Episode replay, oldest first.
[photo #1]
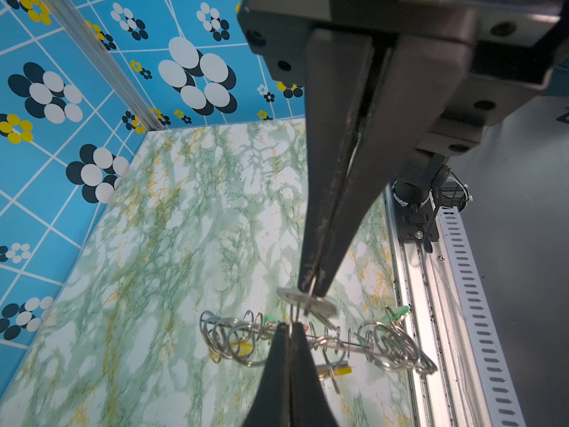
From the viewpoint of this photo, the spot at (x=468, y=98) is 8.7 centimeters away.
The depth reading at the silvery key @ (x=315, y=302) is 9.4 centimeters.
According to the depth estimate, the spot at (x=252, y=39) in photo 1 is 8.3 centimeters from the camera.
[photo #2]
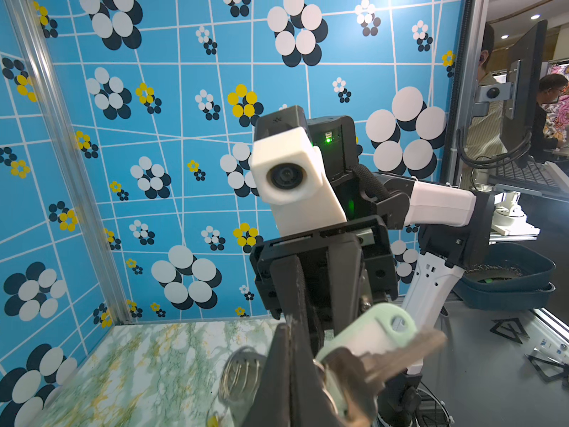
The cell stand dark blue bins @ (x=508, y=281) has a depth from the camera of 66.7 centimeters.
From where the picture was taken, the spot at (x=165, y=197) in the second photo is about 68.5 centimeters away.
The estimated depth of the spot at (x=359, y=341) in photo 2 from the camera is 10.5 centimeters.
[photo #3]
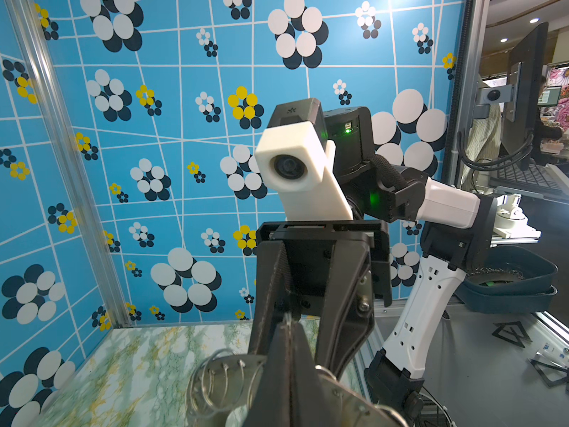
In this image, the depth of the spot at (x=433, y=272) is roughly 41.4 centimeters.
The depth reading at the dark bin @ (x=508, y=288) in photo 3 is 66.8 centimeters.
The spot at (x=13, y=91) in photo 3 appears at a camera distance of 50.8 centimeters.
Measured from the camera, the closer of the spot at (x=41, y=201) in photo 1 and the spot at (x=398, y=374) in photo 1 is the spot at (x=398, y=374) in photo 1.
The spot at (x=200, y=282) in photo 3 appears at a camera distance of 77.9 centimeters.
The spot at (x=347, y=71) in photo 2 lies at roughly 56.3 centimeters from the camera.
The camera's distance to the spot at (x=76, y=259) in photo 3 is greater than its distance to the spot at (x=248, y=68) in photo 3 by 10.5 centimeters.
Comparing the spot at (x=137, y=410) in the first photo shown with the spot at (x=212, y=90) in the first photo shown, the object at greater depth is the spot at (x=212, y=90) in the first photo shown.
